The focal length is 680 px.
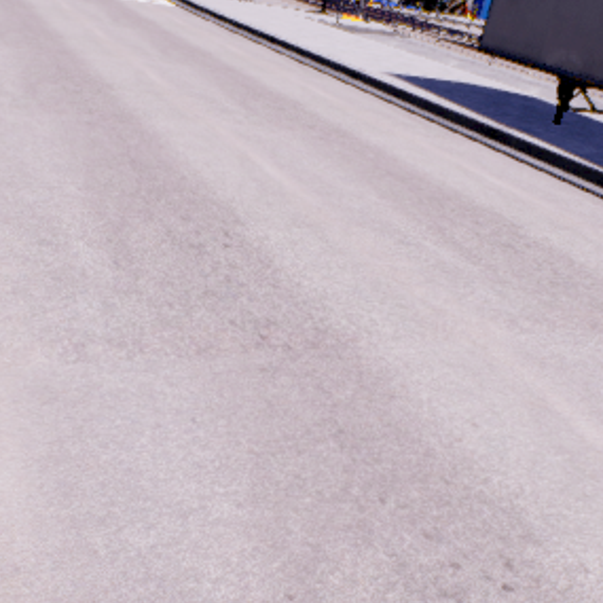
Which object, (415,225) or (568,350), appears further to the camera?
(415,225)

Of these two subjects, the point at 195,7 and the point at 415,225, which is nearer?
the point at 415,225

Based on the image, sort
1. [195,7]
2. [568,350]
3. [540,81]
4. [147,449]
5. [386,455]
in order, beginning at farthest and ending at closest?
[195,7] → [540,81] → [568,350] → [386,455] → [147,449]

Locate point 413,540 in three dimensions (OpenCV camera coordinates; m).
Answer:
(0.57, 1.23, 3.38)

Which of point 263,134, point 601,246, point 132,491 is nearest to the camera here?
point 132,491

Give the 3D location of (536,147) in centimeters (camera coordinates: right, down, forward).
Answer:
(413, -266, 1281)

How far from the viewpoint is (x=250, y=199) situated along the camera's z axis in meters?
7.96

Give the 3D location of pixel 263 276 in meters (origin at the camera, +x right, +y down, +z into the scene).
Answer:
(-0.35, -0.20, 6.07)

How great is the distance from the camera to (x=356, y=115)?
14.0m

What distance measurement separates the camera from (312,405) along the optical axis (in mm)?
4334

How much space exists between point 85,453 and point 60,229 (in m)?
3.24

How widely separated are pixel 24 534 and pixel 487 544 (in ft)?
7.57

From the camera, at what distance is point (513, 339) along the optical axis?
5.82 meters

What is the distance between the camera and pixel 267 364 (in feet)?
15.4

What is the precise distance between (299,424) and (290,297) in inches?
71.9

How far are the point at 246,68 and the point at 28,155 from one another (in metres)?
10.1

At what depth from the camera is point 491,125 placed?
544 inches

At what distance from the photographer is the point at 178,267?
19.3ft

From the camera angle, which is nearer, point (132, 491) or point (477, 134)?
point (132, 491)

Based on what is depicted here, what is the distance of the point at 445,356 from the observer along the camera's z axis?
17.4ft

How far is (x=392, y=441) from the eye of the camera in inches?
163

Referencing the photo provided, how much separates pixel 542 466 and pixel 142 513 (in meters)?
2.48

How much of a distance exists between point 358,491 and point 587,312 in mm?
3979
